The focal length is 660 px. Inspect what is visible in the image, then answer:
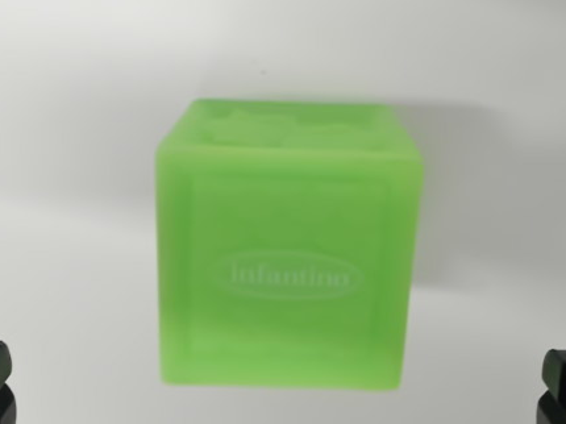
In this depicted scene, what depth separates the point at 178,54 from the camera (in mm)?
179

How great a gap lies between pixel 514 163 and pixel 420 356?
2.53 inches

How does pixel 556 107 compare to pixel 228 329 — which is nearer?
pixel 228 329

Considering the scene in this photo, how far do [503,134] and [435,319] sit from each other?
5.8cm

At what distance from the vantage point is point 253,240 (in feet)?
0.444

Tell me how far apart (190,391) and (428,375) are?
74 mm

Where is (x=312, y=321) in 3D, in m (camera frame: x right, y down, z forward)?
(0.006, 0.023, 0.141)

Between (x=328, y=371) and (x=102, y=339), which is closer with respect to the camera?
(x=328, y=371)

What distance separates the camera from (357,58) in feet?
0.582

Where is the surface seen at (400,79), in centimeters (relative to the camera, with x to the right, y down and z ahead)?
(3.2, -3.6, 17.9)

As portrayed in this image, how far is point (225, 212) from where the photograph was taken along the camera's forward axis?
0.133 meters

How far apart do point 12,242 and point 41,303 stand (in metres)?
0.020

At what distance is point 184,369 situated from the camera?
14.4 cm

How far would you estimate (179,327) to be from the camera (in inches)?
5.56

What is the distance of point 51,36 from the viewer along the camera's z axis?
7.01 inches

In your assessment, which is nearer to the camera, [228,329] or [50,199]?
[228,329]

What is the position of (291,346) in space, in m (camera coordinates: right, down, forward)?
(0.002, 0.029, 0.142)

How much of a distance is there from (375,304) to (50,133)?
104mm

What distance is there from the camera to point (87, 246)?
0.196 metres

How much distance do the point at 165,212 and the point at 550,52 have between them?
0.112 m

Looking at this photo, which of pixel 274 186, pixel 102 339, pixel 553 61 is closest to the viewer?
pixel 274 186

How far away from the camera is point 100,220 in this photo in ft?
0.636

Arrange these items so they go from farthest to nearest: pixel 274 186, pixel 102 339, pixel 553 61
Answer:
1. pixel 102 339
2. pixel 553 61
3. pixel 274 186
